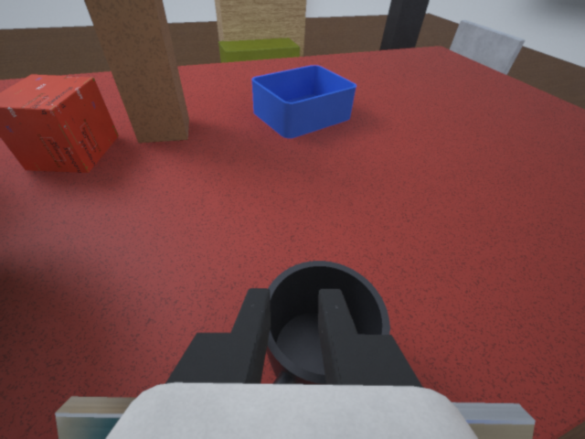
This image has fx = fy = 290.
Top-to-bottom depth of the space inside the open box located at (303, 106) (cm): 4.6
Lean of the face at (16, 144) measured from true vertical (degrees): 0
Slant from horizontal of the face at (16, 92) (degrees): 0
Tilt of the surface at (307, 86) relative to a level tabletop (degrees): 90
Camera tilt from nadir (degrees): 44
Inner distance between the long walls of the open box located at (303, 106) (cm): 9.4
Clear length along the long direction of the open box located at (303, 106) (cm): 11.8
